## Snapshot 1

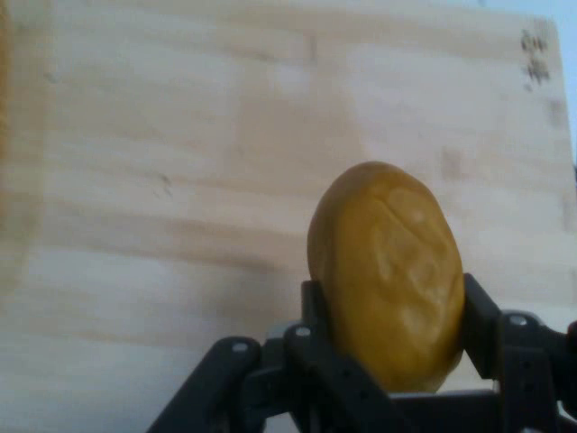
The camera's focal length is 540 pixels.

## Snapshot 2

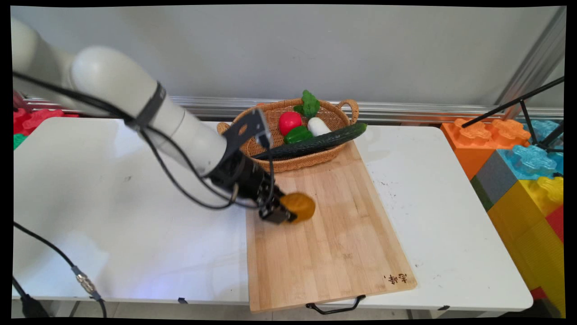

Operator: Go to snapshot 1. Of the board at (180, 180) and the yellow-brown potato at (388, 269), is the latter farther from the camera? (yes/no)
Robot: No.
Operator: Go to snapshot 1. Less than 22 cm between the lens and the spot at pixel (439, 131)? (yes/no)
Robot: No.
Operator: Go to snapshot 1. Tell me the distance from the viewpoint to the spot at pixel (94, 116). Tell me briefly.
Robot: Close to 32.9 cm.
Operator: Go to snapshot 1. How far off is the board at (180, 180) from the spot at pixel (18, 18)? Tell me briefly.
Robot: Around 14.9 cm.
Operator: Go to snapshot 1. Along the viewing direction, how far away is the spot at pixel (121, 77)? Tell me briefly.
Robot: Around 34.0 cm.
